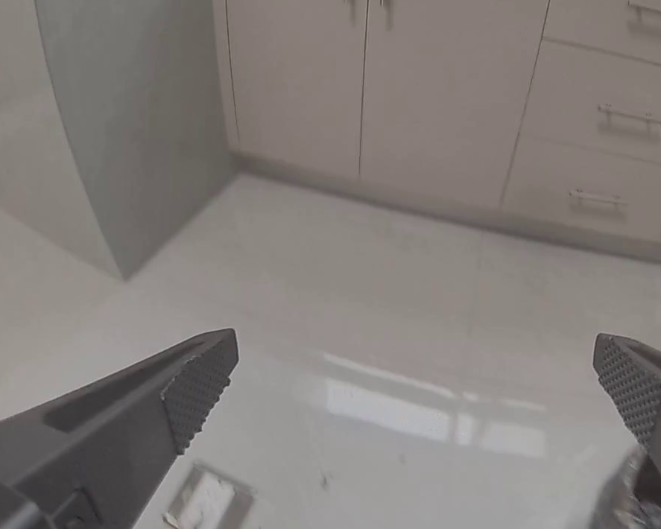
- Guess how far pixel [255, 386] is from the lens. Answer in meters.
- 0.753 m
- Find the depth of pixel [273, 410]. Answer in meters.
- 0.721 m
- Give me the range from the camera to pixel [535, 464]. Answer in meters.
- 0.607 m
